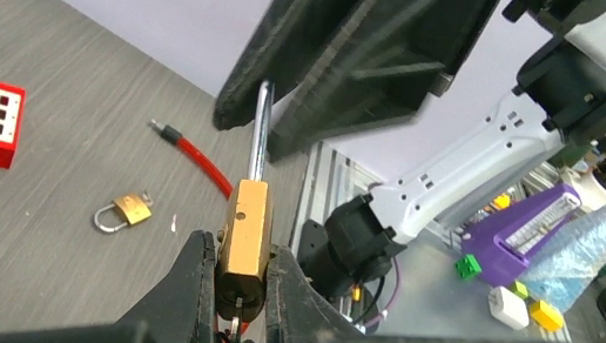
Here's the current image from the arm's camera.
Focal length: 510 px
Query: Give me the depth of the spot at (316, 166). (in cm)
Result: Looks like 86.2 cm.
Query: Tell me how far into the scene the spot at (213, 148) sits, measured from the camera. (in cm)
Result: Roughly 73.7 cm.
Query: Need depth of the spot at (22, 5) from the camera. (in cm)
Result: 69.5 cm.
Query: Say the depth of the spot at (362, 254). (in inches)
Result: Approximately 22.6 in.
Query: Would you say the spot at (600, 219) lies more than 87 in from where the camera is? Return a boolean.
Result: False
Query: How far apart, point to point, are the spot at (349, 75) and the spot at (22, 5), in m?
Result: roughly 0.711 m
